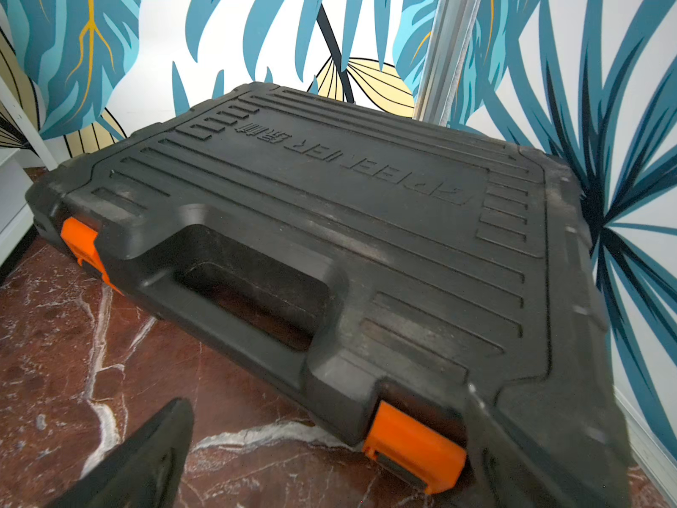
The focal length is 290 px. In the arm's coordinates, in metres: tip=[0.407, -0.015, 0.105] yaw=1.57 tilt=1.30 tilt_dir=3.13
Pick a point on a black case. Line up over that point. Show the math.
Black case: at (403, 233)
Where the gripper would land: (322, 481)
Gap right in the image ≈ 0.046 m
Gap up in the image ≈ 0.102 m
Image right, in the arm's axes = (cos(yaw), sin(yaw)) = (cos(1.57), sin(1.57)) = (0.001, 1.000)
Image up, in the arm's axes = (-sin(yaw), cos(yaw)) = (-1.000, 0.001)
Move = gap right × image right + gap up × image up = 0.046 × (0.001, 1.000) + 0.102 × (-1.000, 0.001) = (-0.102, 0.046) m
New position = tip + move = (0.407, -0.015) + (-0.102, 0.046) = (0.305, 0.031) m
Length of the move = √((-0.102)² + 0.046²) = 0.112 m
Lined up to begin with (within 0.02 m)? 0.112 ≥ 0.02, so no
